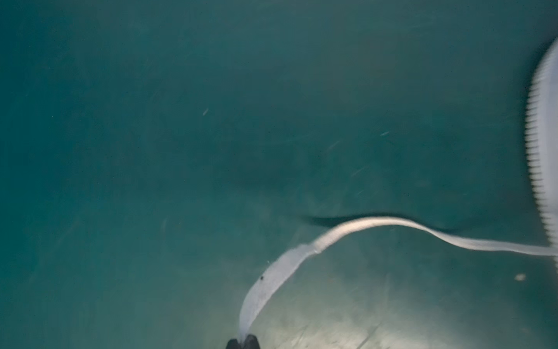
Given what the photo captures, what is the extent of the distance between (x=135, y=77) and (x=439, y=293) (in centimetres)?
31.9

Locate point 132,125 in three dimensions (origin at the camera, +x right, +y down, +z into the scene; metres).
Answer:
(-0.139, -0.042, 0.231)

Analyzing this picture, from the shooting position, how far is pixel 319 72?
9.66 inches

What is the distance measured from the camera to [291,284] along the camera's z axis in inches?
8.74

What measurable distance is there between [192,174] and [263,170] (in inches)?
2.52

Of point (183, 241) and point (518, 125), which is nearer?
point (183, 241)

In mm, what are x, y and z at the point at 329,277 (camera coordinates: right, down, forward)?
(41, 82, 225)

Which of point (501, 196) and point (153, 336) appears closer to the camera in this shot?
point (153, 336)

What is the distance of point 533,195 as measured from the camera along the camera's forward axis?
24.1 centimetres

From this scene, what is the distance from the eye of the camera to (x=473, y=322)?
0.744 ft

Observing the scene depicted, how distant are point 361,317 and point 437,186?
0.391 ft

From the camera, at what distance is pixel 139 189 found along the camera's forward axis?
225mm

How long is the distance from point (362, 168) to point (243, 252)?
0.402 ft

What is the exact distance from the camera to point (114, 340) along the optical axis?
20.8 cm

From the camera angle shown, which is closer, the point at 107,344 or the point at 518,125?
the point at 107,344

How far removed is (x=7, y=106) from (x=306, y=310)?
0.340 metres

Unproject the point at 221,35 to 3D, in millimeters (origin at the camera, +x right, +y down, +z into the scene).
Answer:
(-55, -118, 245)

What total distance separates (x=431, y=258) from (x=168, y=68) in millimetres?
276

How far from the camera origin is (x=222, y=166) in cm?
23.1

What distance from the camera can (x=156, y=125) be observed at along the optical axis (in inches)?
9.14

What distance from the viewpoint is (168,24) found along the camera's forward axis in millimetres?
244
